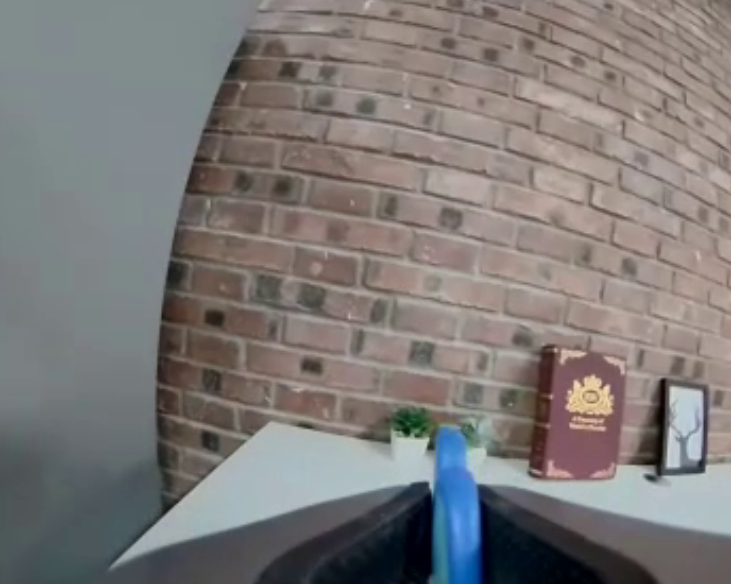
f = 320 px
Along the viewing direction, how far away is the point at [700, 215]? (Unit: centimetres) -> 47.1 cm
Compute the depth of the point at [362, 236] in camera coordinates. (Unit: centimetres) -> 55.2 cm
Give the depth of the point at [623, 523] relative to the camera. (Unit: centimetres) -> 4.7 cm
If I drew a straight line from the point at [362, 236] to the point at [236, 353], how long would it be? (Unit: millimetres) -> 301 mm
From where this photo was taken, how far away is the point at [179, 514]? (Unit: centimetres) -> 28.2 cm
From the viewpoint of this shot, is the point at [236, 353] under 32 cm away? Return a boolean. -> False
